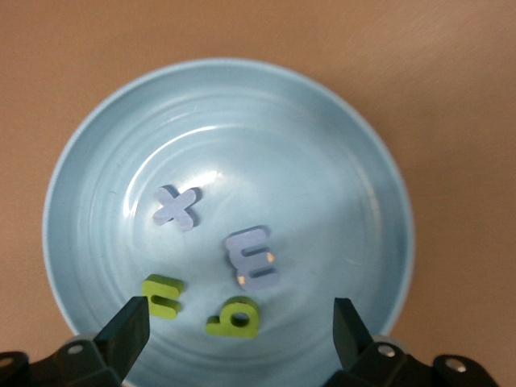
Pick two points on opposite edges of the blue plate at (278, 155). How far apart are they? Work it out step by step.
Real span ~ 19.5 cm
Opposite edges: (43, 222), (411, 222)
Apparent span = 411 - 43 = 368 px
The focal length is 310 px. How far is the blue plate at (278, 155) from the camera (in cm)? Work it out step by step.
Depth = focal length * real span / apparent span = 310 * 19.5 / 368 = 16.4 cm
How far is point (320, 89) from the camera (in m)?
0.150
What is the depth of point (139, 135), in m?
0.176
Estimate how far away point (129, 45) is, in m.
0.179
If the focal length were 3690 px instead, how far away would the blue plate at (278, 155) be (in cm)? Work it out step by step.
Depth = focal length * real span / apparent span = 3690 * 19.5 / 368 = 195.5 cm
